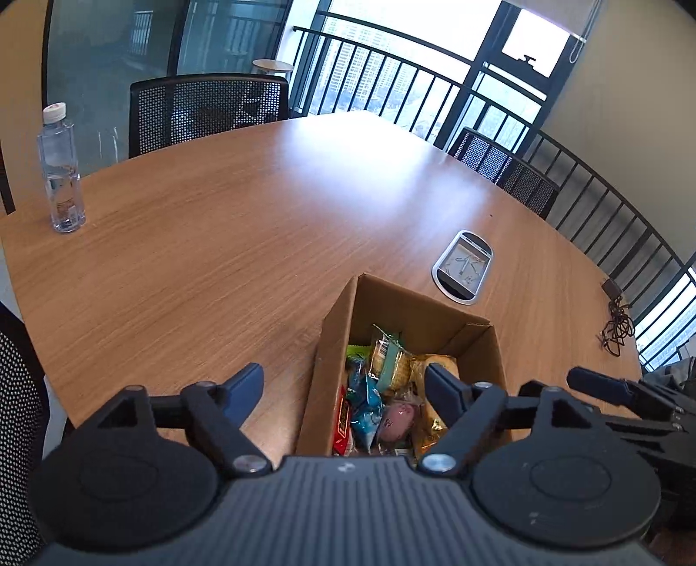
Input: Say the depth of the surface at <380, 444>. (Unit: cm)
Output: 26.2 cm.
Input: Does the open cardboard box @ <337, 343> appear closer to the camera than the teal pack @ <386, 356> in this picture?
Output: Yes.
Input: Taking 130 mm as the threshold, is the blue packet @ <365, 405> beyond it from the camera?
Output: Yes.
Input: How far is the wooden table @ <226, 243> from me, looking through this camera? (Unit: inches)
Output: 16.3 in.
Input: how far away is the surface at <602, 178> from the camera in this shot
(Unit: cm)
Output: 127.6 cm.
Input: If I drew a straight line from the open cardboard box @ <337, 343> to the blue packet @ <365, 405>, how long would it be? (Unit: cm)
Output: 6.2 cm.
